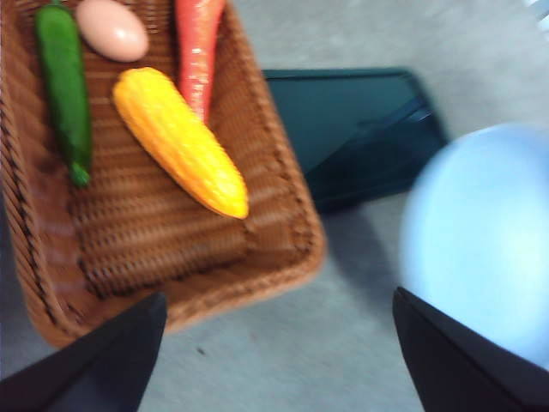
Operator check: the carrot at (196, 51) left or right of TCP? left
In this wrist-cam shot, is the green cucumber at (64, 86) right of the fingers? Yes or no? No
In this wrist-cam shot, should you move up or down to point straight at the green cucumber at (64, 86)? up
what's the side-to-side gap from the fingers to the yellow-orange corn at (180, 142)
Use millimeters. 76 left
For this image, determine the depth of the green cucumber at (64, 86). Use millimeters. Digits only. 287
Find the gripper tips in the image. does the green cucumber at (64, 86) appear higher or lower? Higher
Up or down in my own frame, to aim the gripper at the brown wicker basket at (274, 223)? down
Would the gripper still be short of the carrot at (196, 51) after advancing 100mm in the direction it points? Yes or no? Yes
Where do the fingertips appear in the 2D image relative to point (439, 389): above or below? Above
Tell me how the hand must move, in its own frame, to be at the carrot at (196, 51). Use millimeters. 73 left / 78 up / 253 forward
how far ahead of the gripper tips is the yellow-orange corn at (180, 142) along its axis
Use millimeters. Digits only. 185
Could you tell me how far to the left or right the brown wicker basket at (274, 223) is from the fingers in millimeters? 6 left
